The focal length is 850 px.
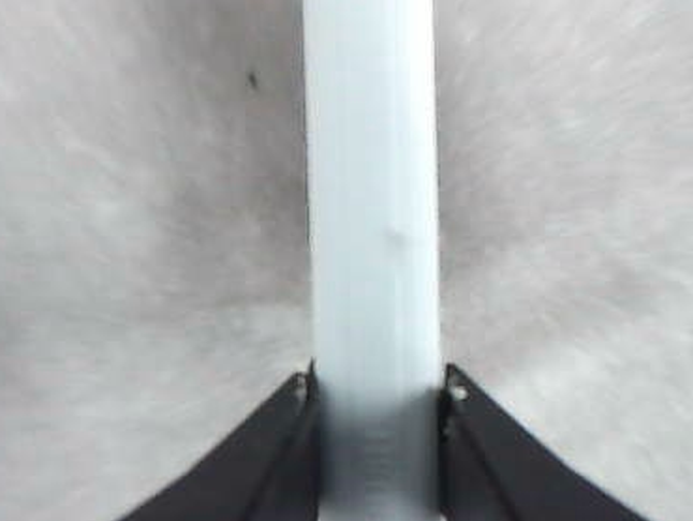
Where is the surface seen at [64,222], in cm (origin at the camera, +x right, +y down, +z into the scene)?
(-7.9, -1.1, 24.2)

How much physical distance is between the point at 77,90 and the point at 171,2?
1.47 inches

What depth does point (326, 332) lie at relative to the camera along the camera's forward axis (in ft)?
0.389

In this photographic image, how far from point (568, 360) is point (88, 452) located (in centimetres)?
13.3

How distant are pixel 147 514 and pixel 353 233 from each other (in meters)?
0.045

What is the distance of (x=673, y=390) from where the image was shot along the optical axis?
237mm

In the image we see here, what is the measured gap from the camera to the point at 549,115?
0.246 meters

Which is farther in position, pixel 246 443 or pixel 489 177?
pixel 489 177

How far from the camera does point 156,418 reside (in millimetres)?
236

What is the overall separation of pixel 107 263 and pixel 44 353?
1.16 inches

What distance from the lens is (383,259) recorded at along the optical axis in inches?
4.54

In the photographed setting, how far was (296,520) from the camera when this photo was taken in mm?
115

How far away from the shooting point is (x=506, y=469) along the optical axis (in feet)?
0.315

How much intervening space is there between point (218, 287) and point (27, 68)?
0.085 meters

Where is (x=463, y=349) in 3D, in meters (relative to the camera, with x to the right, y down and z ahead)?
(0.033, 0.025, 0.238)

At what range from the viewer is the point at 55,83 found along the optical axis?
0.811 feet

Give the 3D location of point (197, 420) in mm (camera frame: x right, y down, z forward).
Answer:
(-40, 44, 236)

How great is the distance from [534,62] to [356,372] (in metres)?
0.159

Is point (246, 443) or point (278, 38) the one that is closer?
point (246, 443)

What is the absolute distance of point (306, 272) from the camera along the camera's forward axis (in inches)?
9.46
